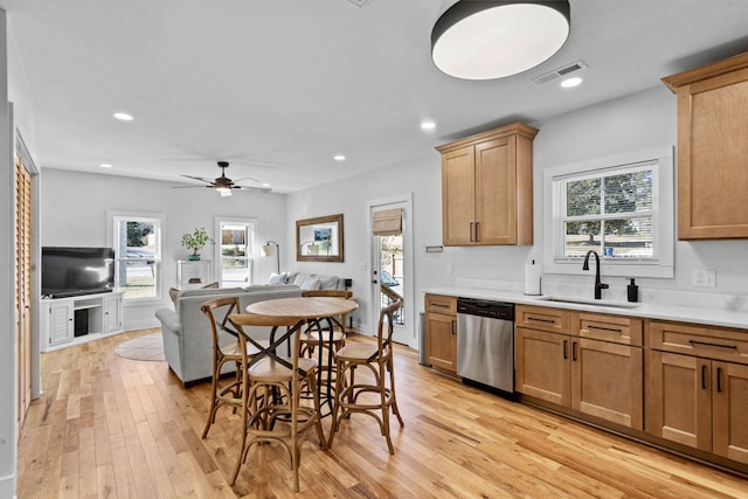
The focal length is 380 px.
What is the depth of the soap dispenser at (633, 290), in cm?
302.3
